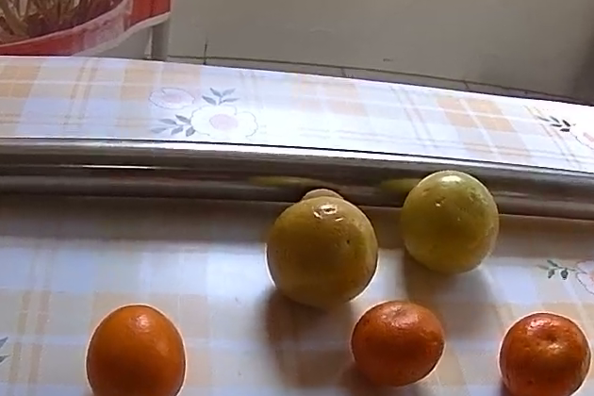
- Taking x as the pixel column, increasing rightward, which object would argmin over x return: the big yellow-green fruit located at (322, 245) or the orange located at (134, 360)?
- The orange.
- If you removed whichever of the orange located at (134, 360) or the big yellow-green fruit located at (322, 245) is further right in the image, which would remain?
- The orange.
